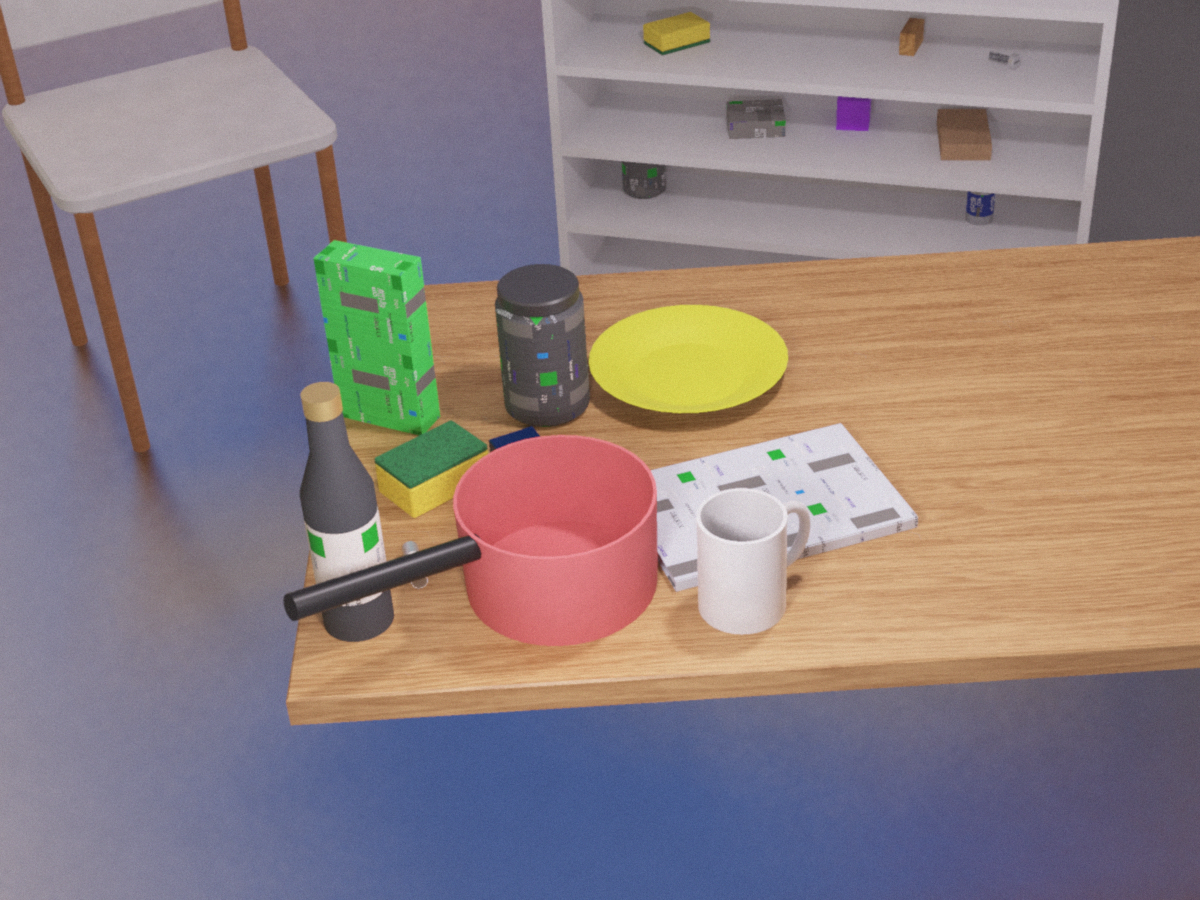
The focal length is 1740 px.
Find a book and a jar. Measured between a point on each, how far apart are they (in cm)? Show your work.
Book: at (786, 473), depth ≈ 159.8 cm
Jar: at (542, 345), depth ≈ 163.6 cm
Offset across the image ≈ 25.5 cm
Depth offset = 163.6 - 159.8 = 3.8 cm
Straight-line distance = sqrt(offset across the image^2 + depth offset^2) = sqrt(25.5^2 + 3.8^2) = 25.8 cm
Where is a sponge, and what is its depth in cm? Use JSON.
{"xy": [428, 467], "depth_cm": 158.5}
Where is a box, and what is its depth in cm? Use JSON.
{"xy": [378, 336], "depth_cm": 164.5}
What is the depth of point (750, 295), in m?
1.880
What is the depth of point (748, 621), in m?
1.433
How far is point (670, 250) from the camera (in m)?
2.958
